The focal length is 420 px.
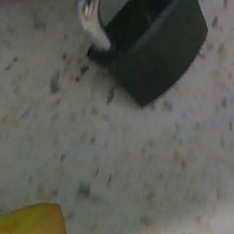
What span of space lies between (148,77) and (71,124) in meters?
0.03

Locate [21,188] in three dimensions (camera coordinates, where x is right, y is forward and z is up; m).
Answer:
(-0.025, 0.122, -0.019)

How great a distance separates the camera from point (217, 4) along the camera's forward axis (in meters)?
0.13

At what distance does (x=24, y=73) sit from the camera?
121mm

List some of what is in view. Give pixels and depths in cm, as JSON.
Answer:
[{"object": "dark-grey padlock", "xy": [157, 32], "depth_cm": 10.3}]

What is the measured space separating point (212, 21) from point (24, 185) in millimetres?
75

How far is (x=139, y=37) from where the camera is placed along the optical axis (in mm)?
100

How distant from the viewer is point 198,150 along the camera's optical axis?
0.432ft

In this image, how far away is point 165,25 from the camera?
103 mm

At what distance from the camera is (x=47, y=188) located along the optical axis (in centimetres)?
12.4

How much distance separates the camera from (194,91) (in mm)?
131

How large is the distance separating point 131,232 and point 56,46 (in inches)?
2.31

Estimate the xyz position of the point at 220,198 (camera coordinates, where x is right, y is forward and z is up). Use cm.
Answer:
(3.3, 13.3, -2.6)

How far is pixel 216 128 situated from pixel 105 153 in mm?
36

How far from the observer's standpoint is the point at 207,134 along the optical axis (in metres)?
0.13
